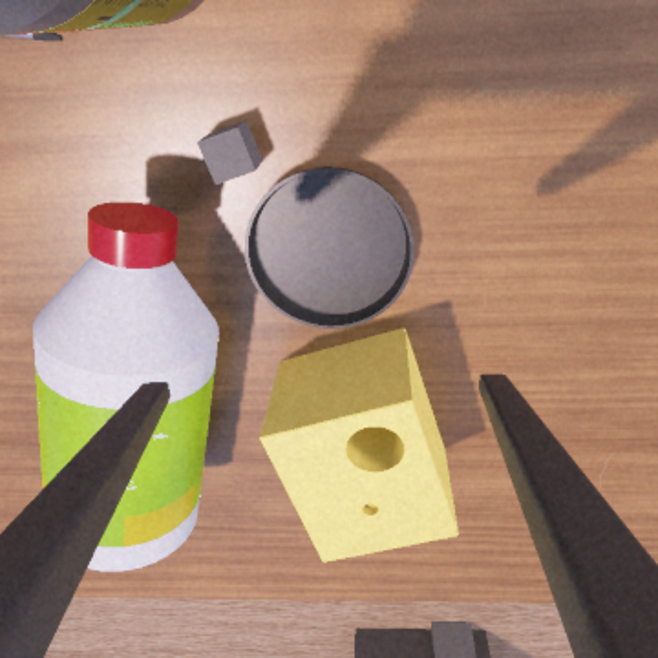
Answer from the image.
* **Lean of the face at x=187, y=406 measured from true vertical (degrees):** 31 degrees
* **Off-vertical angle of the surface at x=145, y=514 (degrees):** 57 degrees
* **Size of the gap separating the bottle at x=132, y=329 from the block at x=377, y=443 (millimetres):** 24 mm
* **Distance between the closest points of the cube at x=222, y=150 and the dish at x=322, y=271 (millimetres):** 9 mm
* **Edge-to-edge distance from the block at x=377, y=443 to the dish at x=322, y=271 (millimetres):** 13 mm
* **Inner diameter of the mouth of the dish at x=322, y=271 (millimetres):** 65 mm
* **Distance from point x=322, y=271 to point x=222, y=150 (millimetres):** 64 mm
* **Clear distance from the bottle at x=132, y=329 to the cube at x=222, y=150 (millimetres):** 19 mm
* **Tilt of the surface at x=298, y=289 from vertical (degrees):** 90 degrees
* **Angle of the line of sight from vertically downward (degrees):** 29 degrees
